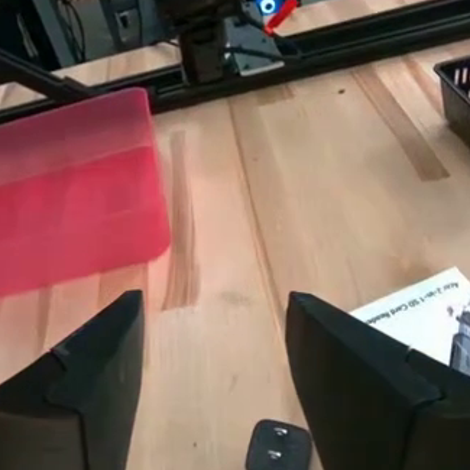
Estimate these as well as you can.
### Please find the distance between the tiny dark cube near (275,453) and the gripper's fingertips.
7 in

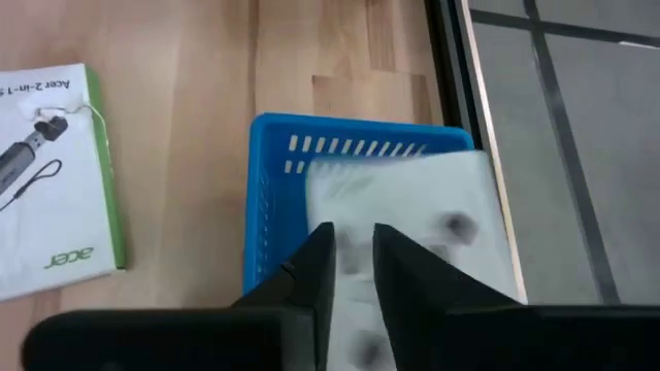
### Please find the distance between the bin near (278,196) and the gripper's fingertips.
4 in

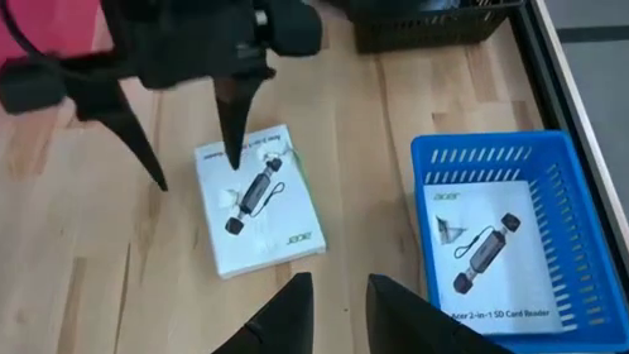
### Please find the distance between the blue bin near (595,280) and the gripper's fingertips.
9 in

